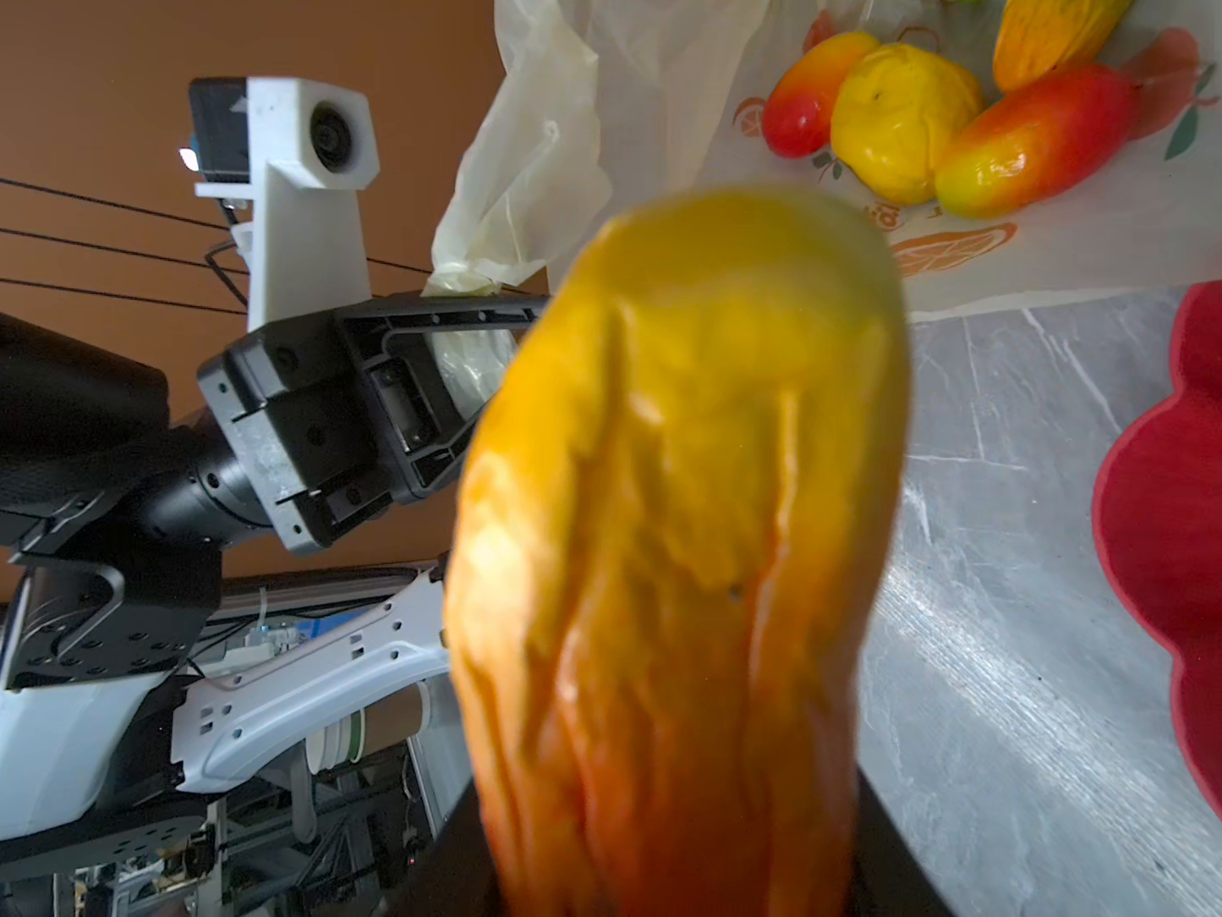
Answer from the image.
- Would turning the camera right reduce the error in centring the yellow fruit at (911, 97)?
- Yes.
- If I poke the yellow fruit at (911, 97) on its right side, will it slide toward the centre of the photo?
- Yes.
